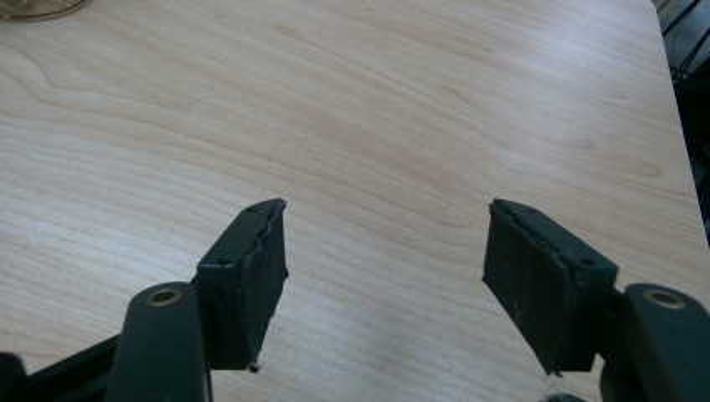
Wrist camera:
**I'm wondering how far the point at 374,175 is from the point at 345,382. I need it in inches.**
Approximately 3.8 in.

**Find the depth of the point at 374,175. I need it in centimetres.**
The depth is 18.6 cm.

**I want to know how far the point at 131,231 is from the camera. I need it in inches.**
Approximately 6.0 in.

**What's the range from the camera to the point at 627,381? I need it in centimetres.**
Estimated at 6.1 cm.

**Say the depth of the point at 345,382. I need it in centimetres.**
That's 13.3 cm.

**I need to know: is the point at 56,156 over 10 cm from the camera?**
Yes

